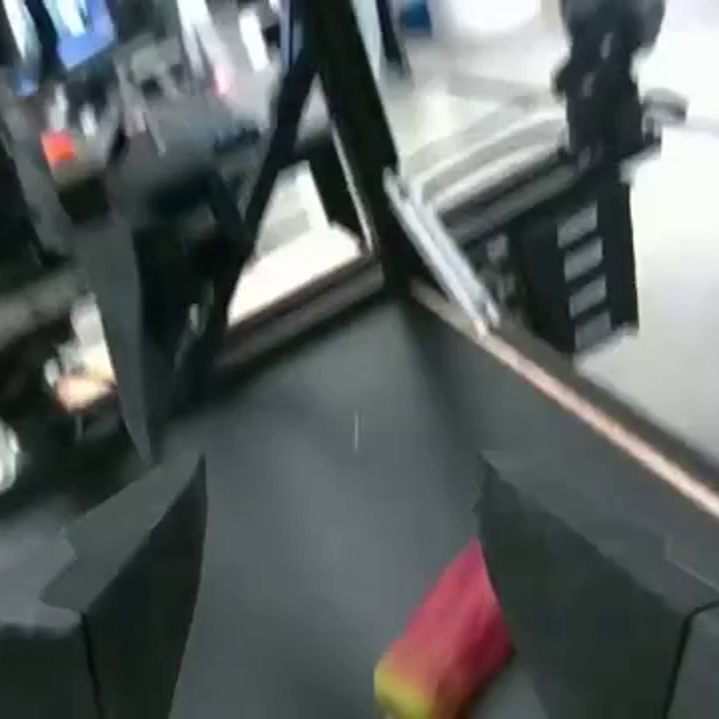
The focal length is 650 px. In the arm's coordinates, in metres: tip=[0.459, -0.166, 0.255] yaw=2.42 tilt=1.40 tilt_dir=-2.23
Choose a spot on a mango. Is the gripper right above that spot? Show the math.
Mango: pixel (448, 640)
Where the gripper would land: below the image
Gap right in the image ≈ -0.003 m
Gap up in the image ≈ 0.102 m
Image right, in the arm's axes = (cos(yaw), sin(yaw)) = (cos(2.42), sin(2.42)) = (-0.751, 0.661)
Image up, in the arm's axes = (-sin(yaw), cos(yaw)) = (-0.661, -0.751)
Move = gap right * image right + gap up * image up = -0.003 * (-0.751, 0.661) + 0.102 * (-0.661, -0.751) = (-0.065, -0.079) m
Goal = tip + move = (0.459, -0.166) + (-0.065, -0.079) = (0.394, -0.245) m
Distance to move = sqrt((-0.065)^2 + (-0.079)^2) = 0.102 m
Lined up (within 0.02 m)? 0.102 >= 0.02, so no
